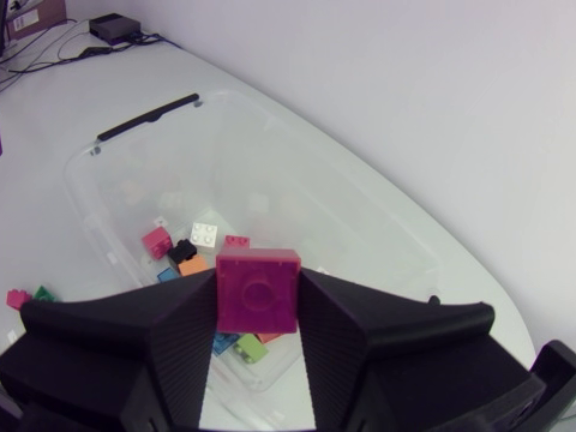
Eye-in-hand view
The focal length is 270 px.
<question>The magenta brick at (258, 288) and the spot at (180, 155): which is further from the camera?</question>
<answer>The spot at (180, 155)</answer>
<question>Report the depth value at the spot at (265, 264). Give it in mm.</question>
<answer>93 mm</answer>
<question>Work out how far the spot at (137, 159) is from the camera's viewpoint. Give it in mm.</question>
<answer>216 mm</answer>
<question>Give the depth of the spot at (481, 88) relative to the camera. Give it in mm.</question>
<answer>322 mm</answer>
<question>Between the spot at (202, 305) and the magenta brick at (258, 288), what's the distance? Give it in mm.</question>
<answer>25 mm</answer>
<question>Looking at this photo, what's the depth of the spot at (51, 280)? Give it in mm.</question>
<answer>249 mm</answer>
